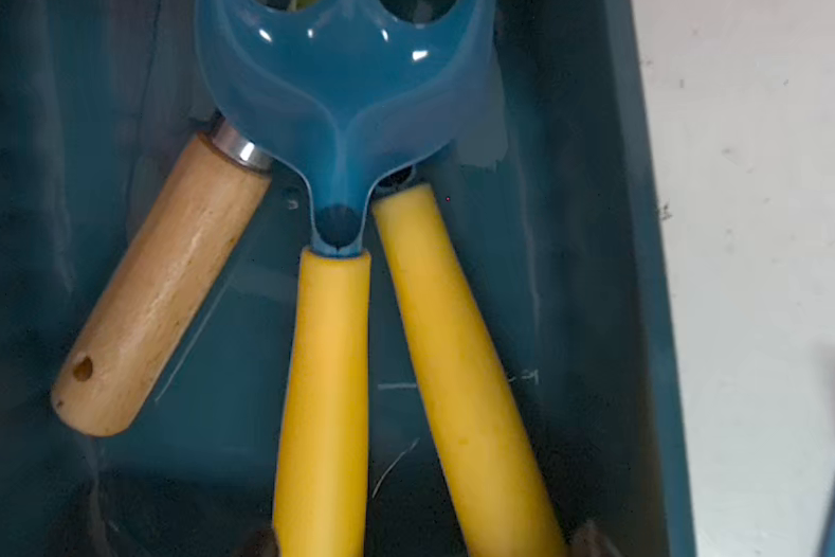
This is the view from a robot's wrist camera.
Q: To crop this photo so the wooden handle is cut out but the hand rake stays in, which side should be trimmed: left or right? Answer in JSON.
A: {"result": "left"}
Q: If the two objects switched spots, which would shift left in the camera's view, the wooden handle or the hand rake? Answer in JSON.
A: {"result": "the hand rake"}
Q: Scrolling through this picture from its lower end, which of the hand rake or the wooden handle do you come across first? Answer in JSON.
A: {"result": "the wooden handle"}
